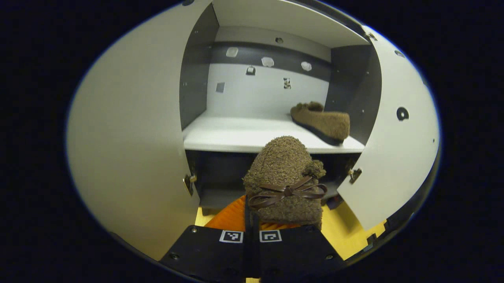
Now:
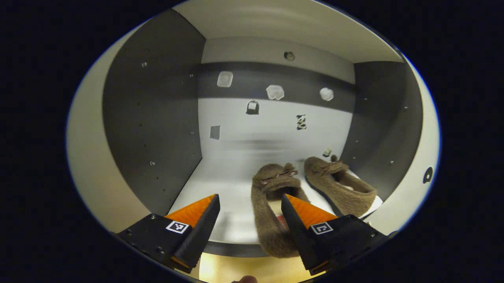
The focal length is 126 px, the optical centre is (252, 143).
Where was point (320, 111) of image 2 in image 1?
[302, 77]
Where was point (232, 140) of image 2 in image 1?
[233, 93]
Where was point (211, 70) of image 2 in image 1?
[222, 46]
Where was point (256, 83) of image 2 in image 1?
[254, 56]
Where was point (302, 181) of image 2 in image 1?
[290, 122]
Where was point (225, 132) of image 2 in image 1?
[228, 87]
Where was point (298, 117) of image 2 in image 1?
[284, 79]
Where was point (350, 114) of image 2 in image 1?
[327, 82]
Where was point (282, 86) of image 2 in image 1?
[273, 58]
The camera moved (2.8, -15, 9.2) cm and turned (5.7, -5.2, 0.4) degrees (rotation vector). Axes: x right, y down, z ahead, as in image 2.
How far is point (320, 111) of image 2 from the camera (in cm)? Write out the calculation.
Same point in image 1: (302, 77)
Lens distortion: too large to triangulate
Estimated depth ≈ 32.4 cm
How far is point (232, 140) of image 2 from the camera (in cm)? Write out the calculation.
Same point in image 1: (233, 93)
Lens distortion: too large to triangulate
Estimated depth ≈ 35.7 cm
